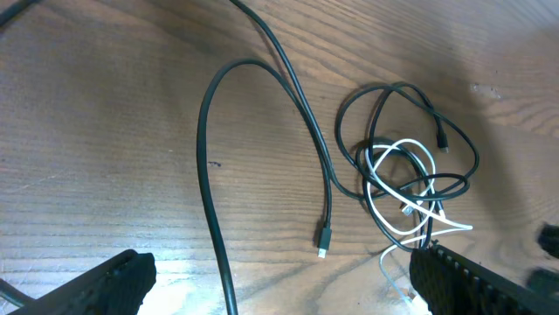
Operator: Right or left: which way to slide the gripper toward the plug at <327, 232>? Reply in plain English.
Robot: The plug at <327, 232> lies to the gripper's right.
Operator: Compute the distance along the gripper's forward axis from the finger tips to the plug at <327, 232>. Use centimetres. Reply in plain English.
Robot: Measured along the approach axis, the fingertips are short of the plug at <327, 232> by 14.6cm.
